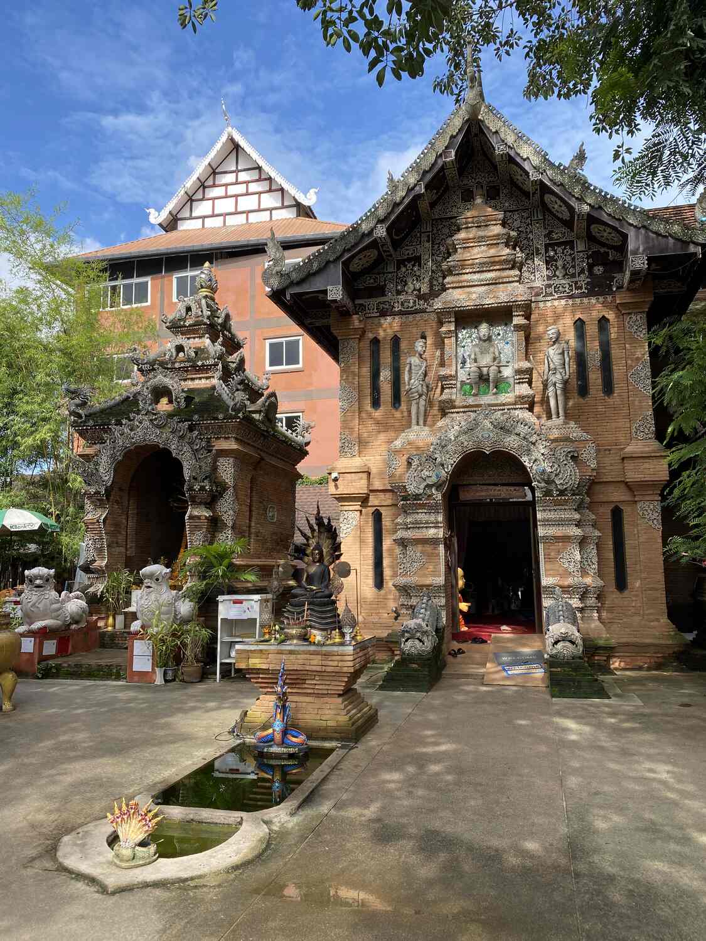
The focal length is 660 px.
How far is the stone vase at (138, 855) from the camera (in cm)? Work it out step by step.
Edge pixels: (112, 856), (158, 854)
Physical size ≈ 27.4 cm
Size in pixels = √((158 - 112)² + (856 - 854)²) = 46 px
Distance = focal length · physical size / size in pixels = 660 · 27.4 / 46 = 393.1 cm
